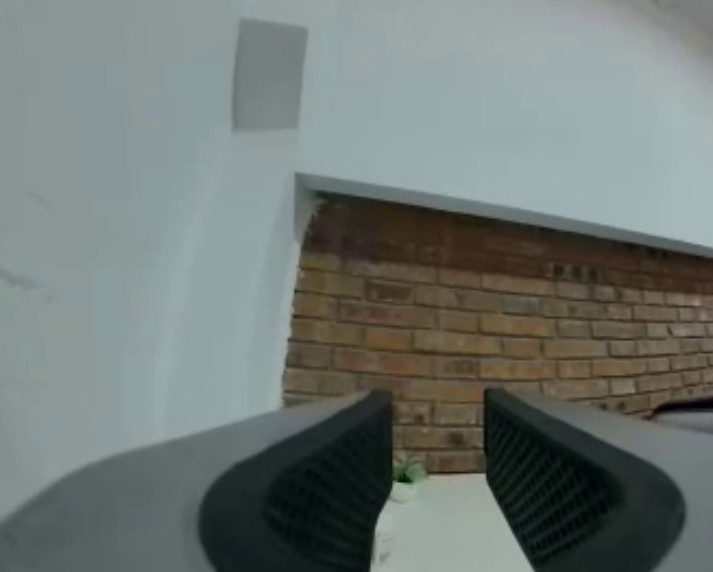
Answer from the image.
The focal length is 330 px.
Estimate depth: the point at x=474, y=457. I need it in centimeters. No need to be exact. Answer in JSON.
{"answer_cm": 75}
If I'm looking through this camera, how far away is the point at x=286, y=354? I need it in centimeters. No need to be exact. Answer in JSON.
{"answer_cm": 79}
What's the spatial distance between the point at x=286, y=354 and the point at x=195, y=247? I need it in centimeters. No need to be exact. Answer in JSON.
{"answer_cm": 32}
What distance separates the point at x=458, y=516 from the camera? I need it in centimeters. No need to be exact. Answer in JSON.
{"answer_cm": 54}
